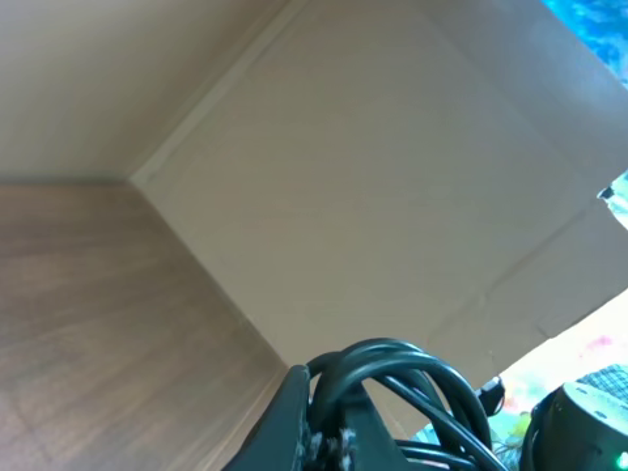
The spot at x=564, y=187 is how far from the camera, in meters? 0.722 m.
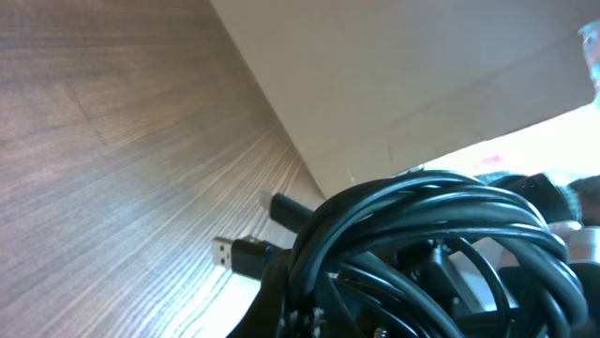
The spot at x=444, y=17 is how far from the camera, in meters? 0.640 m.
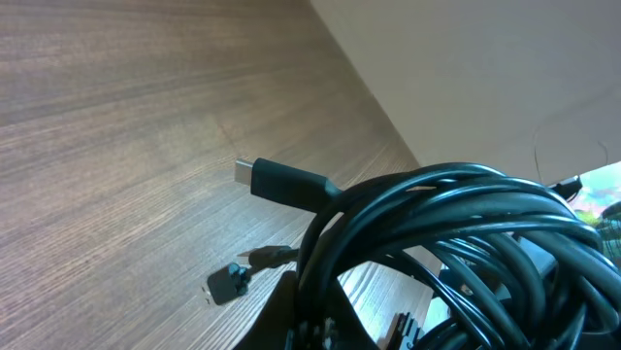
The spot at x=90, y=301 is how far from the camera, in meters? 0.279 m.
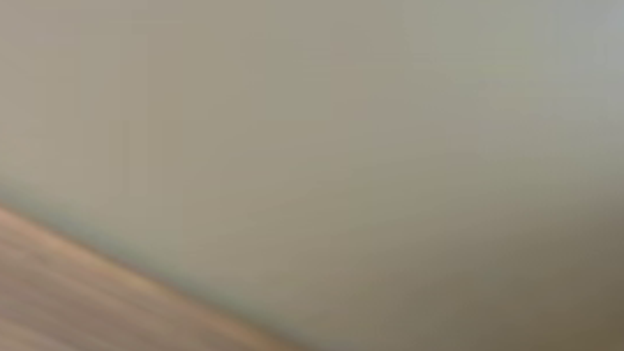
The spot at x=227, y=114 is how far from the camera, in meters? 0.581 m.
